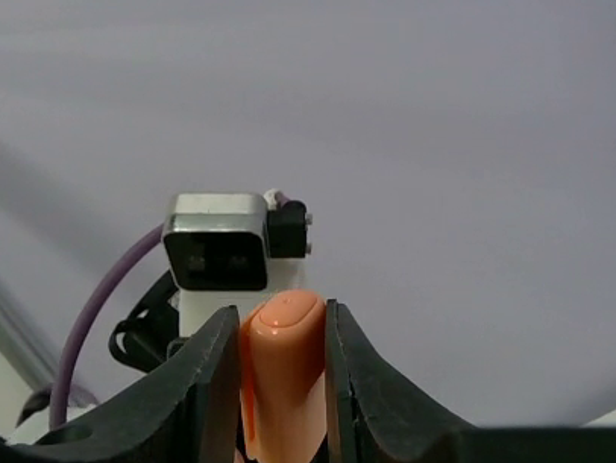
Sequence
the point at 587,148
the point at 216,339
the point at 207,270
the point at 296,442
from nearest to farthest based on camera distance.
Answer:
1. the point at 216,339
2. the point at 296,442
3. the point at 207,270
4. the point at 587,148

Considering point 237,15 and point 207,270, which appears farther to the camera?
point 237,15

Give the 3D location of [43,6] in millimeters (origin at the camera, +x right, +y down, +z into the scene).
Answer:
(-304, -257, 684)

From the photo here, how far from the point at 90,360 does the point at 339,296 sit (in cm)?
31.5

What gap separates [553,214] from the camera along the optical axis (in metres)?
0.635

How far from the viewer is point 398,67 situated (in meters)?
0.630

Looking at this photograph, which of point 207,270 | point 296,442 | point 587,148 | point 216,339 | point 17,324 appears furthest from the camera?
point 17,324

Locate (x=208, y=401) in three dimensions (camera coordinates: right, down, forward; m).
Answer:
(-0.016, 0.027, 0.096)

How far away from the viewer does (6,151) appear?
0.737 metres

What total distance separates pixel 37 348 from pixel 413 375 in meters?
0.462

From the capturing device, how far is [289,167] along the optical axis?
0.675 metres

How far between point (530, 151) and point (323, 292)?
0.275 m

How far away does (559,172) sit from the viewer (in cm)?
62.4

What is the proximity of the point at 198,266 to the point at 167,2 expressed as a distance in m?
0.485

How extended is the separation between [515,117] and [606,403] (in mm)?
339

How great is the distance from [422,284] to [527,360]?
0.147 metres

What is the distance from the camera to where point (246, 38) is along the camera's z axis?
652 mm

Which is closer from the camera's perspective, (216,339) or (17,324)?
(216,339)

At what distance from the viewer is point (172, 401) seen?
8.7 cm

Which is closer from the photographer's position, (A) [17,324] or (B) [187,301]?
(B) [187,301]

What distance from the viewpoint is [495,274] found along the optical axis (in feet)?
2.171

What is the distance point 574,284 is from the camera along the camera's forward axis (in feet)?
2.127

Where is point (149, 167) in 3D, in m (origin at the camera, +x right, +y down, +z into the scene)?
(-0.187, -0.075, 0.708)
